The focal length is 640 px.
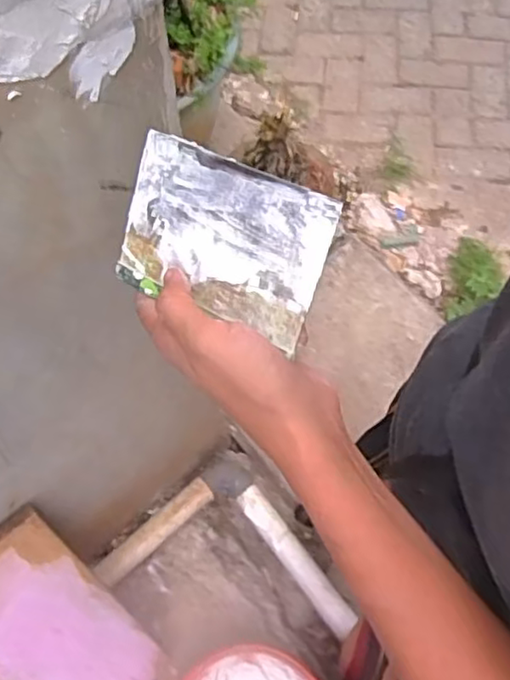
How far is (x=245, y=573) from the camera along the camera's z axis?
3.900 feet

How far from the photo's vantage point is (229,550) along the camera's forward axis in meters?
1.197

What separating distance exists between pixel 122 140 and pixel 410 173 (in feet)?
4.574

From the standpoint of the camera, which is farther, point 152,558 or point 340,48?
point 340,48

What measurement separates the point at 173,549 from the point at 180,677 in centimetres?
18.2

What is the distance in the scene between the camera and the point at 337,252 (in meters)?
1.425

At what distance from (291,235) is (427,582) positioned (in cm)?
16.6

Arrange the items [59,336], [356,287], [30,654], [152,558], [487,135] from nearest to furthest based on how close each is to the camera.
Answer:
[59,336], [30,654], [152,558], [356,287], [487,135]

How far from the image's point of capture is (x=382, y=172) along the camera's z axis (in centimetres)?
165.1

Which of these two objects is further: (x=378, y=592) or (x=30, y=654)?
(x=30, y=654)

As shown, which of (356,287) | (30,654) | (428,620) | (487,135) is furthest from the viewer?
(487,135)

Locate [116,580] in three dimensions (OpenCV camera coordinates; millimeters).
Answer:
(-228, 383, 1101)

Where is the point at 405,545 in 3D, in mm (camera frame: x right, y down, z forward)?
(67, 90, 311)

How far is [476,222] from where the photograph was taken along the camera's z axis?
5.231ft

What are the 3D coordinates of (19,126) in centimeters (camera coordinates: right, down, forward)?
(-11.7, -10.6, 29.7)

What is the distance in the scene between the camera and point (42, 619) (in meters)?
0.811

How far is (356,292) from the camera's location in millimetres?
1399

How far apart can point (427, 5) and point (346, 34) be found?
27.0 cm

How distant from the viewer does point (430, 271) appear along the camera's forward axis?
5.040 ft

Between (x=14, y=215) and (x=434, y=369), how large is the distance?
286 millimetres

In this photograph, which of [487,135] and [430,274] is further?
[487,135]

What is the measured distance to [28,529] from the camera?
706 millimetres

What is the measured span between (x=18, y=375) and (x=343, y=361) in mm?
931
